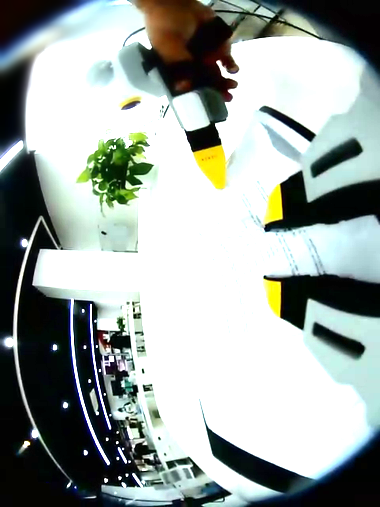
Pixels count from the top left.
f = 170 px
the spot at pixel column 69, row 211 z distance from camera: 2547 mm.
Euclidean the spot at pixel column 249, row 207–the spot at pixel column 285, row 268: 64 mm.
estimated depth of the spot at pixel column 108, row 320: 5650 mm.
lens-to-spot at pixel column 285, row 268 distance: 104 mm.
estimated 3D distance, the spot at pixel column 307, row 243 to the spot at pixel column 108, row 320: 7012 mm.
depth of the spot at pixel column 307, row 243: 86 mm.
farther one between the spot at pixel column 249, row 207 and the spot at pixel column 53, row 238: The spot at pixel column 53, row 238.
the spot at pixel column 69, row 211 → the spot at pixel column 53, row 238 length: 1057 mm.
